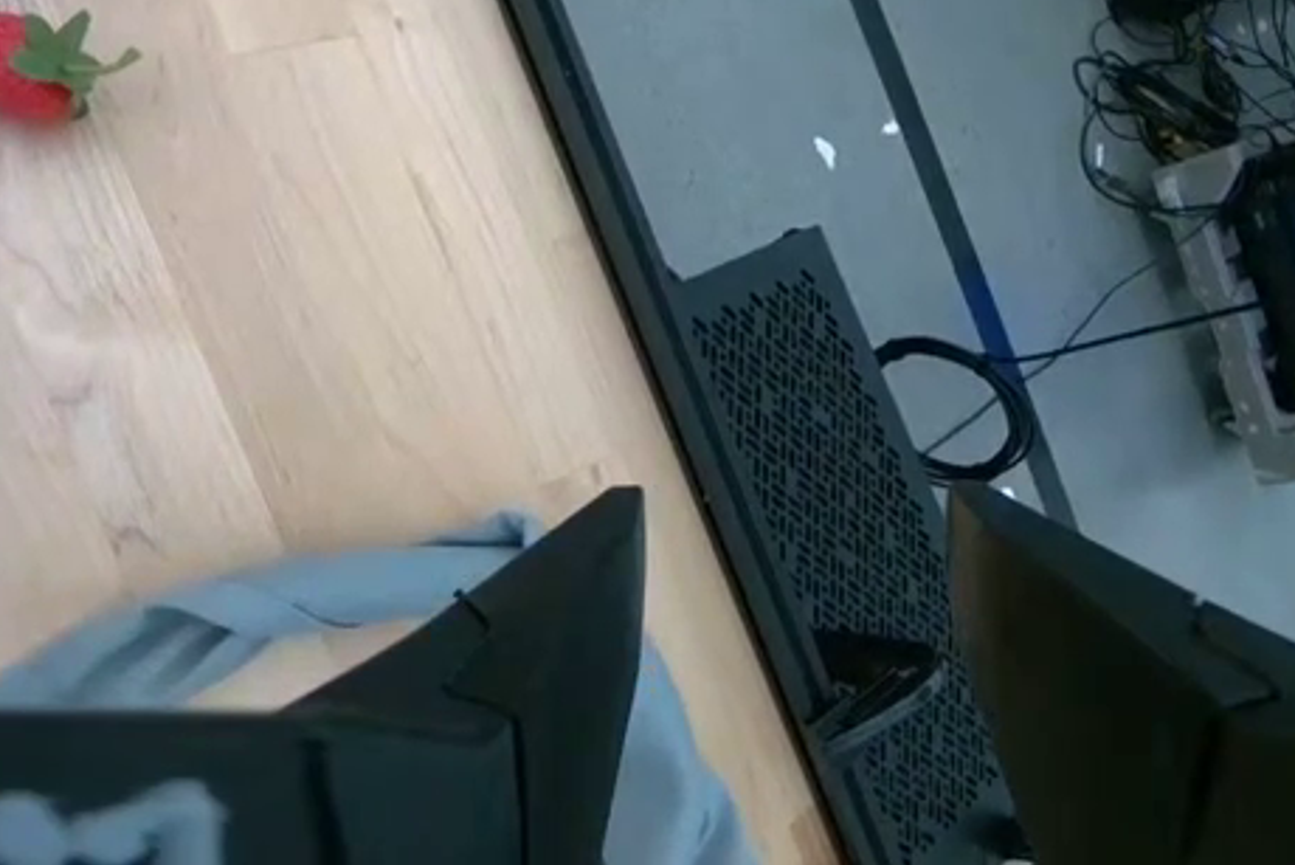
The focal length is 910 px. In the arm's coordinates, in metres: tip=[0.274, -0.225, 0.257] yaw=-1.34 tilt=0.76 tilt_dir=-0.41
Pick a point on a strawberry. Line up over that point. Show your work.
Strawberry: at (21, 69)
Going straight down, the gripper lands at: (386, 557)
Gap right in the picture ≈ -0.124 m
Gap up in the picture ≈ 0.146 m
Picture right, in the arm's axes = (cos(yaw), sin(yaw)) = (cos(-1.34), sin(-1.34)) = (0.229, -0.973)
Picture up, in the arm's axes = (-sin(yaw), cos(yaw)) = (0.973, 0.229)
Move = gap right * picture right + gap up * picture up = -0.124 * (0.229, -0.973) + 0.146 * (0.973, 0.229) = (0.114, 0.154) m
New position = tip + move = (0.274, -0.225) + (0.114, 0.154) = (0.388, -0.071) m
Length of the move = sqrt(0.114^2 + 0.154^2) = 0.192 m
Lined up already (within 0.02 m)? 0.192 >= 0.02, so no
